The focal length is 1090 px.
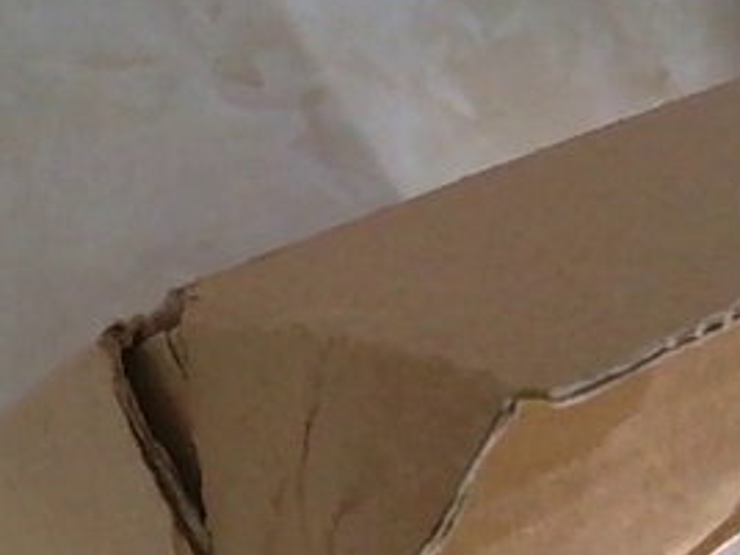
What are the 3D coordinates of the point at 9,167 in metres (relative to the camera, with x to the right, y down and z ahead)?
(-0.085, -0.026, 0.253)

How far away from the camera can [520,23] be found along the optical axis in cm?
34.4

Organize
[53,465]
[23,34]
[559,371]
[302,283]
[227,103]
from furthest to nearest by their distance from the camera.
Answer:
[227,103], [23,34], [53,465], [302,283], [559,371]

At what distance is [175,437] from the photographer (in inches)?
4.69

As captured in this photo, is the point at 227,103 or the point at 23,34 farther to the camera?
the point at 227,103

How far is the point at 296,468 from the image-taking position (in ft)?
0.314

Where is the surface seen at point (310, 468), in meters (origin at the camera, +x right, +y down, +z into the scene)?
(-0.005, 0.017, 0.094)

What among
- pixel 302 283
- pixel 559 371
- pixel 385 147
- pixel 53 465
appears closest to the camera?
pixel 559 371

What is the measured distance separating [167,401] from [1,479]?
71 millimetres

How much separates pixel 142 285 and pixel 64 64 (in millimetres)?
57

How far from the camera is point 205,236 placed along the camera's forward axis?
0.276 m

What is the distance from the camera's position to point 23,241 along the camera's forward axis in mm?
252

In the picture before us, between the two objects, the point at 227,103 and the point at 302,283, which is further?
the point at 227,103

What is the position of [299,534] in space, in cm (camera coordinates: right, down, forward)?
(-0.6, 2.3, 9.7)

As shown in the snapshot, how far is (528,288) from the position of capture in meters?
0.094

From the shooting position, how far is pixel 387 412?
84mm

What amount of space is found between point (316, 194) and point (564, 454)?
7.19 inches

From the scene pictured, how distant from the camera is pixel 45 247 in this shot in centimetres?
25.4

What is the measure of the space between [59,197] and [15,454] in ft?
0.344

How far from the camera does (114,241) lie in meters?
0.263

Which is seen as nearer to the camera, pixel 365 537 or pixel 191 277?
pixel 365 537

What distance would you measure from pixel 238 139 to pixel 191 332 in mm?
182
